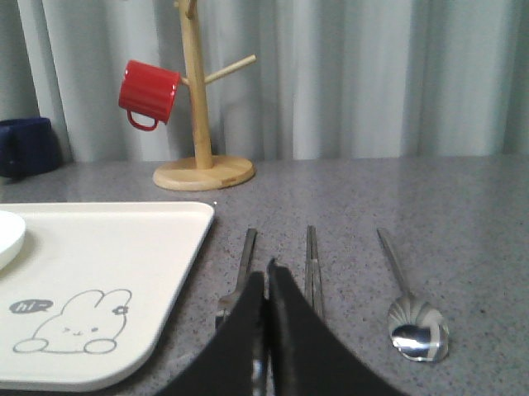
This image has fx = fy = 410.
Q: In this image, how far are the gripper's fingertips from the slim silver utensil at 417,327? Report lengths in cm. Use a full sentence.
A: The slim silver utensil at 417,327 lies roughly 17.9 centimetres from the fingertips.
